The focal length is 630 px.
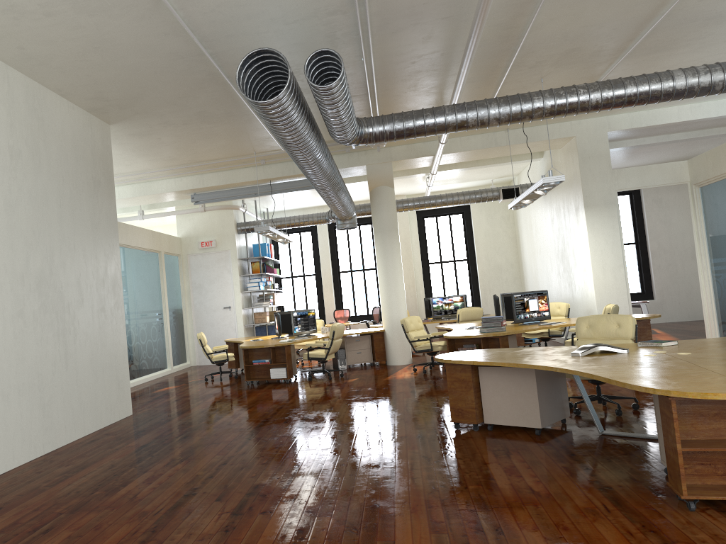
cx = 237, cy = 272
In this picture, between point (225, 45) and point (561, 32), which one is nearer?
point (225, 45)

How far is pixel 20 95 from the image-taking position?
7.35m

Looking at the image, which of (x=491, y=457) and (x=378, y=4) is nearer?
(x=491, y=457)

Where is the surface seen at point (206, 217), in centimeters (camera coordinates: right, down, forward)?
(-83, -147, 1706)

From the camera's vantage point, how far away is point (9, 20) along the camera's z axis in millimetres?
6133

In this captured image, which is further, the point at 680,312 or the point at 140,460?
the point at 680,312

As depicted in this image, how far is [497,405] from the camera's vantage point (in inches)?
246

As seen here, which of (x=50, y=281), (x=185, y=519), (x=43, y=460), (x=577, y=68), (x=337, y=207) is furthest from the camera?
(x=337, y=207)

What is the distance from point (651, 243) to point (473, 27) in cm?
1478

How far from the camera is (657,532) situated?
3.51 m

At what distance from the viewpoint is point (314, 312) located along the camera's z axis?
13.4 metres

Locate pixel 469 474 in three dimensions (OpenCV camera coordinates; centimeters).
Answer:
(181, 158, 490)

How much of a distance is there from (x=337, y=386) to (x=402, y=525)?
6622 mm

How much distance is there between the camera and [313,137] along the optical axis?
7.63 metres

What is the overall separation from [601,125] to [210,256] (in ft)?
31.1

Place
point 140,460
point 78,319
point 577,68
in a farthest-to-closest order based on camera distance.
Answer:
point 577,68 → point 78,319 → point 140,460

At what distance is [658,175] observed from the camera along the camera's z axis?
11565 mm

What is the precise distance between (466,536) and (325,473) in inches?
67.9

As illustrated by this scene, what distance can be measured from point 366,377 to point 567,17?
6500mm

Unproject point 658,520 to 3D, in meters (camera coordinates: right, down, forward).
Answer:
(2.46, 1.45, 3.68)

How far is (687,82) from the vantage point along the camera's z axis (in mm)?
6997

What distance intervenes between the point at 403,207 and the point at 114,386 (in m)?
9.25

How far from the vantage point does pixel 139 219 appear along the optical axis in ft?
54.7
